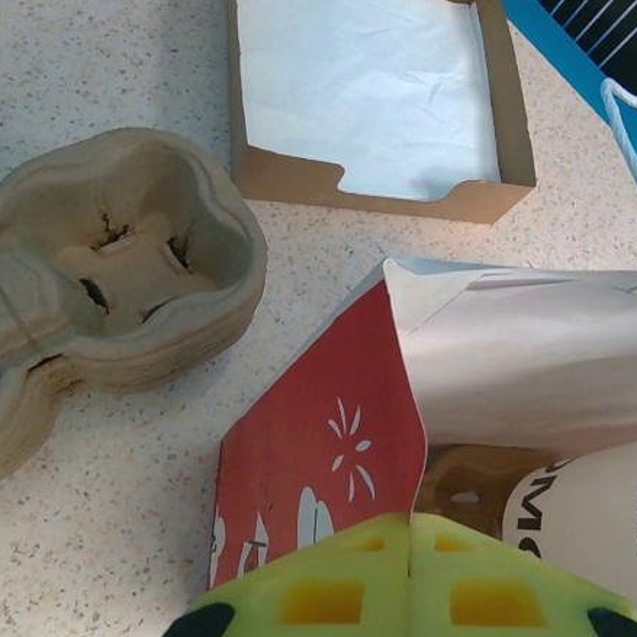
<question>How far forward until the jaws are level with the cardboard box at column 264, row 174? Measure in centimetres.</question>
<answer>28.6 centimetres or so.</answer>
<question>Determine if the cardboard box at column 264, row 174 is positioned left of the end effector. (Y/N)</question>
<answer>Y.</answer>
